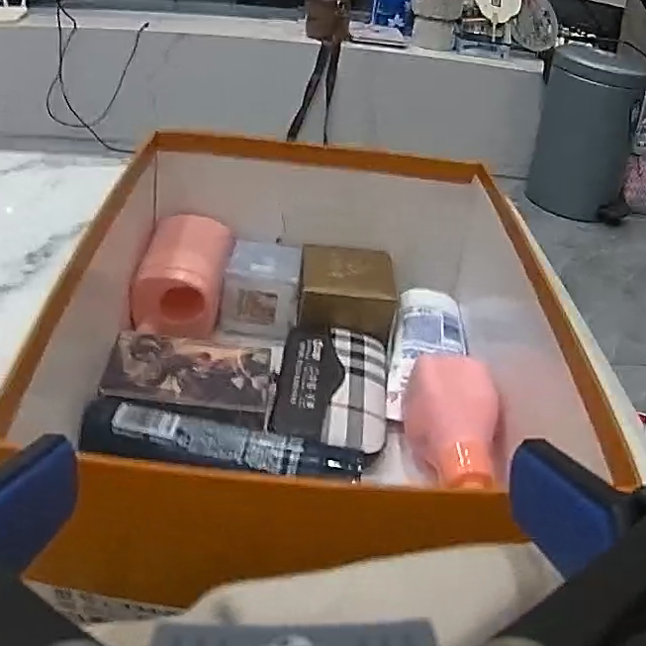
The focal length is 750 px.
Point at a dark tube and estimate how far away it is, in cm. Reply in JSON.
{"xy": [210, 440], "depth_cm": 33.9}
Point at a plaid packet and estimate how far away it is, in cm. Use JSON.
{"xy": [333, 386], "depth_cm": 40.1}
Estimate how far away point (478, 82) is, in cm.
183.7
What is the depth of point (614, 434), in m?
0.250
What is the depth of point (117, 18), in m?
1.843
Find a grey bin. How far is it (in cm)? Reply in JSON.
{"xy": [591, 129], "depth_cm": 165.9}
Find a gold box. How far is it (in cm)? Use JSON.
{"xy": [348, 282], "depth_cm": 45.9}
